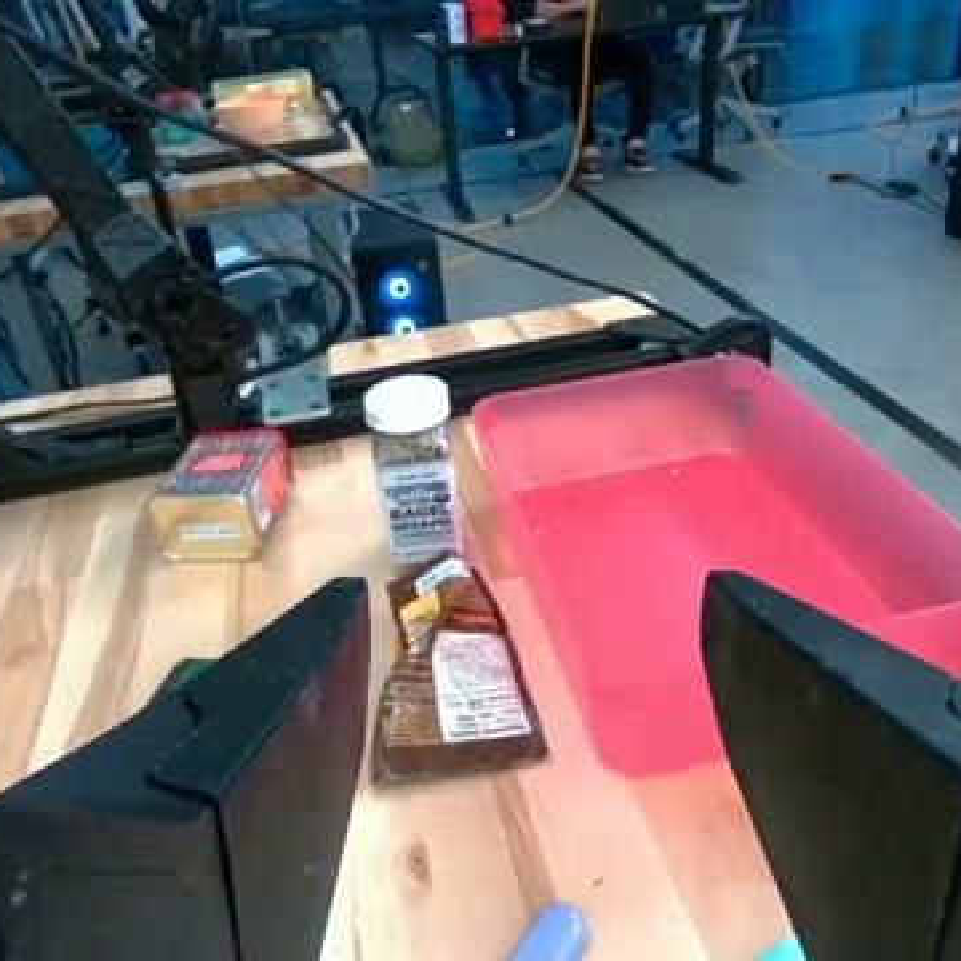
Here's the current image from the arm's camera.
Prompt: Are your fingers closer to the jar at (407, 401) or the brown packet at (460, 722)?
Response: brown packet

